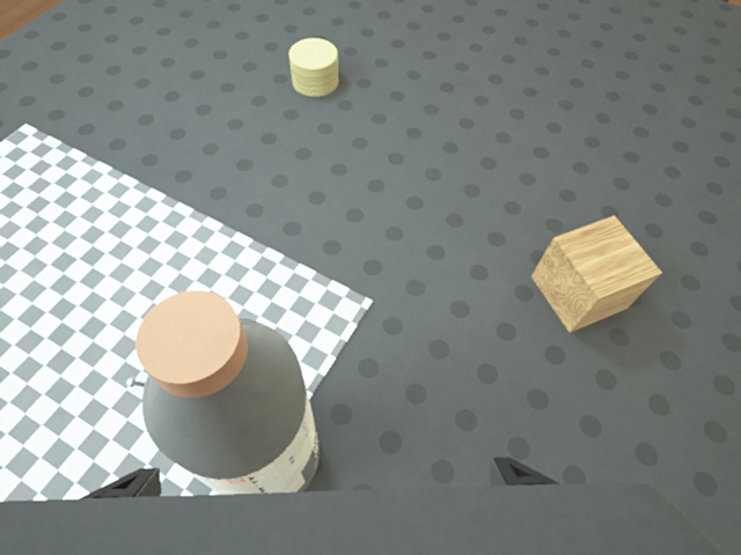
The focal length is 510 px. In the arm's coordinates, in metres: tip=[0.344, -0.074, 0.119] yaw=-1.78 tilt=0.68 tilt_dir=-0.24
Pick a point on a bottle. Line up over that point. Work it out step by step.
Bottle: pixel (226, 397)
Spot straight below the gripper: (340, 534)
Gap right in the picture ≈ -0.034 m
Gap up in the picture ≈ 0.029 m
Picture right, in the arm's axes = (cos(yaw), sin(yaw)) = (cos(-1.78), sin(-1.78)) = (-0.208, -0.978)
Picture up, in the arm's axes = (-sin(yaw), cos(yaw)) = (0.978, -0.208)
Move = gap right * picture right + gap up * picture up = -0.034 * (-0.208, -0.978) + 0.029 * (0.978, -0.208) = (0.035, 0.027) m
New position = tip + move = (0.344, -0.074) + (0.035, 0.027) = (0.379, -0.047) m
Distance to move = sqrt(0.035^2 + 0.027^2) = 0.044 m
Already lined up (within 0.02 m)? 0.044 >= 0.02, so no
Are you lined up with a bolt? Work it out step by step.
Bolt: pixel (134, 383)
Spot straight below the gripper: (340, 534)
Gap right in the picture ≈ -0.122 m
Gap up in the picture ≈ 0.083 m
Picture right, in the arm's axes = (cos(yaw), sin(yaw)) = (cos(-1.78), sin(-1.78)) = (-0.208, -0.978)
Picture up, in the arm's axes = (-sin(yaw), cos(yaw)) = (0.978, -0.208)
Move = gap right * picture right + gap up * picture up = -0.122 * (-0.208, -0.978) + 0.083 * (0.978, -0.208) = (0.107, 0.102) m
New position = tip + move = (0.344, -0.074) + (0.107, 0.102) = (0.451, 0.028) m
Distance to move = sqrt(0.107^2 + 0.102^2) = 0.148 m
Lined up (within 0.02 m)? 0.148 >= 0.02, so no
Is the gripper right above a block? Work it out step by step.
Block: pixel (593, 273)
Spot straight below the gripper: (340, 534)
Gap right in the picture ≈ 0.149 m
Gap up in the picture ≈ 0.131 m
Picture right, in the arm's axes = (cos(yaw), sin(yaw)) = (cos(-1.78), sin(-1.78)) = (-0.208, -0.978)
Picture up, in the arm's axes = (-sin(yaw), cos(yaw)) = (0.978, -0.208)
Move = gap right * picture right + gap up * picture up = 0.149 * (-0.208, -0.978) + 0.131 * (0.978, -0.208) = (0.097, -0.173) m
New position = tip + move = (0.344, -0.074) + (0.097, -0.173) = (0.441, -0.247) m
Distance to move = sqrt(0.097^2 + (-0.173)^2) = 0.198 m
Lined up (within 0.02 m)? 0.198 >= 0.02, so no
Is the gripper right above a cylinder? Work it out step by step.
Cylinder: pixel (314, 67)
Spot straight below the gripper: (340, 534)
Gap right in the picture ≈ -0.022 m
Gap up in the picture ≈ 0.340 m
Picture right, in the arm's axes = (cos(yaw), sin(yaw)) = (cos(-1.78), sin(-1.78)) = (-0.208, -0.978)
Picture up, in the arm's axes = (-sin(yaw), cos(yaw)) = (0.978, -0.208)
Move = gap right * picture right + gap up * picture up = -0.022 * (-0.208, -0.978) + 0.340 * (0.978, -0.208) = (0.337, -0.049) m
New position = tip + move = (0.344, -0.074) + (0.337, -0.049) = (0.681, -0.123) m
Distance to move = sqrt(0.337^2 + (-0.049)^2) = 0.341 m
Lined up (within 0.02 m)? 0.341 >= 0.02, so no
